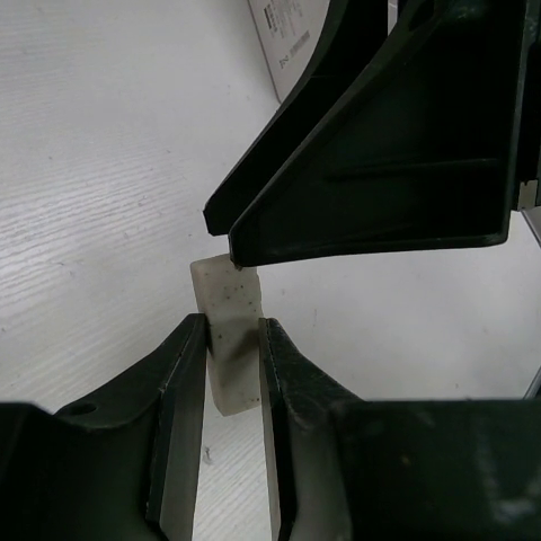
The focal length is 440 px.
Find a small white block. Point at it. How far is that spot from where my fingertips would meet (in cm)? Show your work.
Where the fingertips would meet: at (232, 325), depth ≈ 14.9 cm
Small white block: at (228, 292), depth ≈ 14.2 cm
Forward = object depth − fingertip depth = 14.2 − 14.9 = -0.7 cm
Right of the fingertips ≈ -0.1 cm
Down from the fingertips ≈ -1.1 cm
Straight-line distance = √(forward² + right² + down²) = √((-0.7)² + (-0.1)² + (-1.1)²) = 1.3 cm
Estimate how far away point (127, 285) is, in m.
0.269
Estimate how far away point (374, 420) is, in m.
0.033
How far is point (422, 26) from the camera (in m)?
0.110
